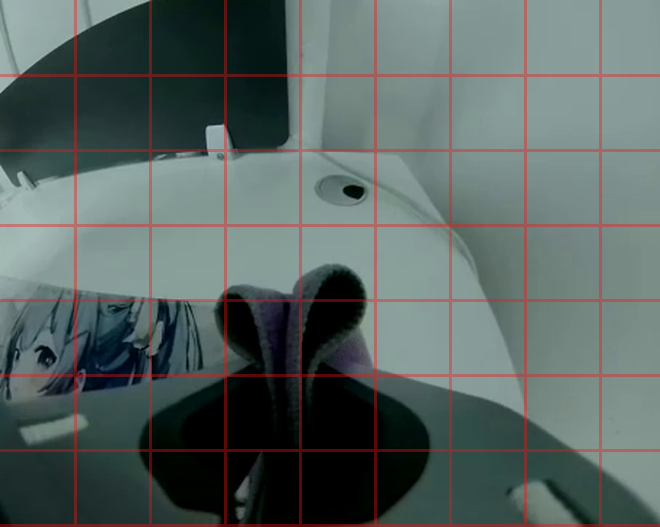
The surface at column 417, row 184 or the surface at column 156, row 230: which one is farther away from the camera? The surface at column 417, row 184.
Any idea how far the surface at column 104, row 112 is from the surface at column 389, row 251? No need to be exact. 481 mm.
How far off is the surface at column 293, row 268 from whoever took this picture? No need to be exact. 192 mm.
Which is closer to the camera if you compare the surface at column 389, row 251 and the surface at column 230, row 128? The surface at column 389, row 251.
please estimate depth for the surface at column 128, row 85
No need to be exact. 179 mm.
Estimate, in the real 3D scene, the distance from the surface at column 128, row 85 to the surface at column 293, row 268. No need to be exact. 370 mm.
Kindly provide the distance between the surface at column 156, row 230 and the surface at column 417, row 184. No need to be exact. 353 mm.
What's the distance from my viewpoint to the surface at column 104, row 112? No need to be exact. 195 mm.
